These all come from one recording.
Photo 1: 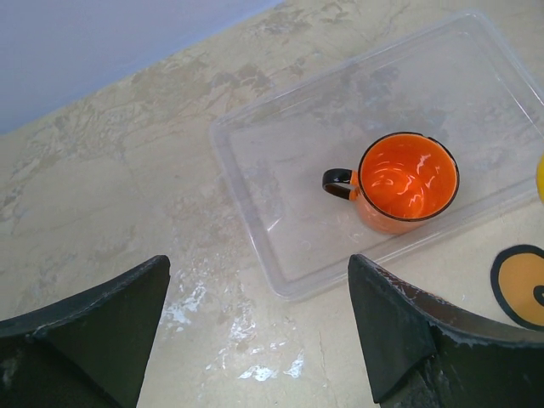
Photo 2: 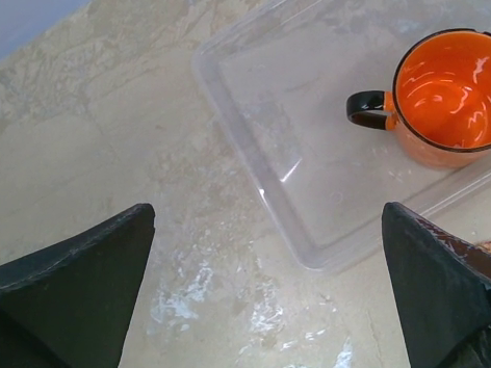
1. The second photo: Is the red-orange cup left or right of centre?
right
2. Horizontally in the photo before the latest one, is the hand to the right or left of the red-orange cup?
left
